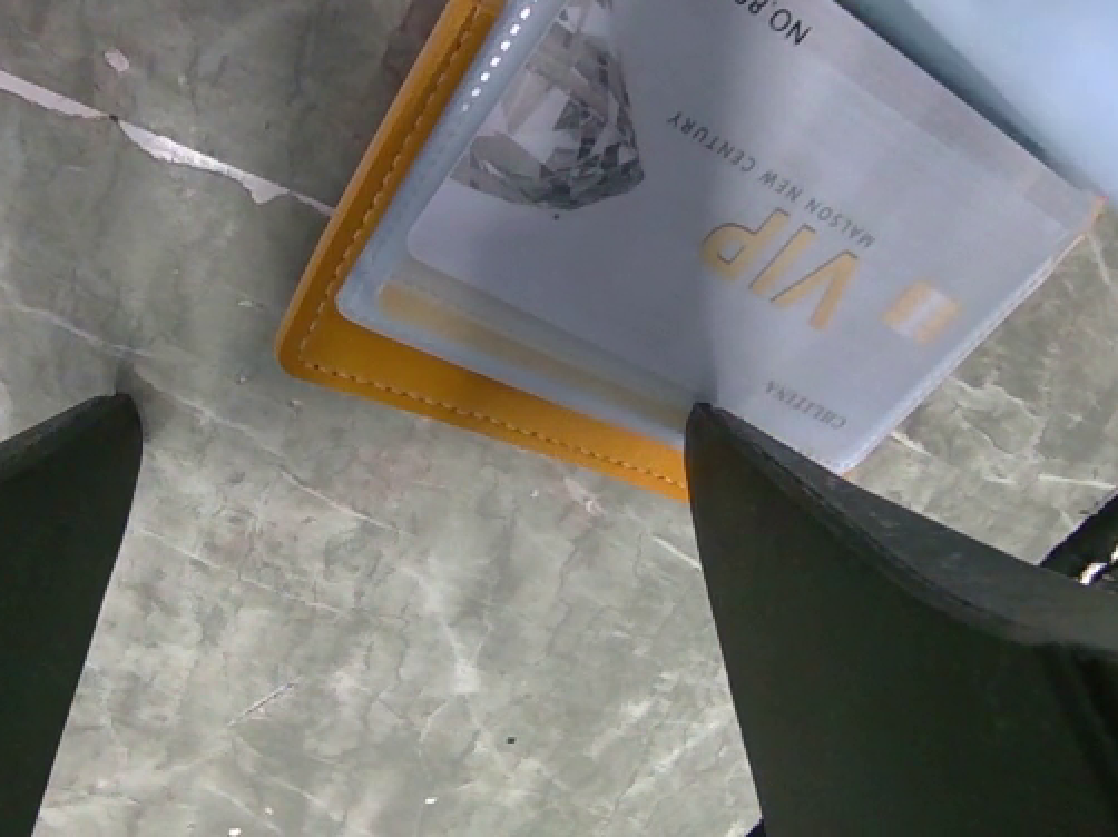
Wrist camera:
Judging by the image, how wide do you think the pale VIP card at (x=736, y=201) is in cm? Tell me briefly. -> Something like 5.4 cm.
How far away does the pale VIP card at (x=736, y=201) sit from the point where this was shot in cm? Tell me briefly. -> Approximately 12.8 cm.
